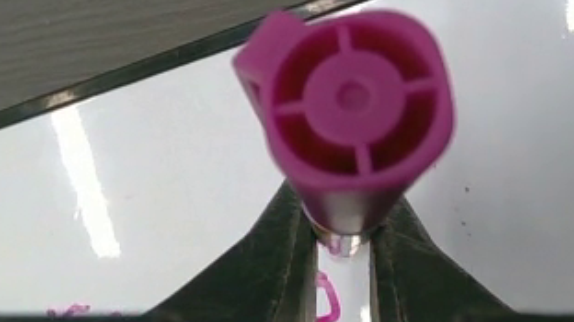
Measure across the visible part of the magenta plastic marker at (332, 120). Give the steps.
Actual span ~ 1.7 cm
Edge pixels: (272, 156), (440, 57)
Apparent span = sqrt((440 - 272)**2 + (156 - 57)**2) = 195 px
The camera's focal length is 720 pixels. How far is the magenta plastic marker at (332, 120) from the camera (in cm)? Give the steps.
Depth = focal length * actual span / apparent span = 720 * 1.7 / 195 = 6.3 cm
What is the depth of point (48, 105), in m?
0.231
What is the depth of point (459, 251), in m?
0.199
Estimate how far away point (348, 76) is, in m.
0.061
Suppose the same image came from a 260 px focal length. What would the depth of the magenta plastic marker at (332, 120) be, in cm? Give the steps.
Depth = focal length * actual span / apparent span = 260 * 1.7 / 195 = 2.3 cm
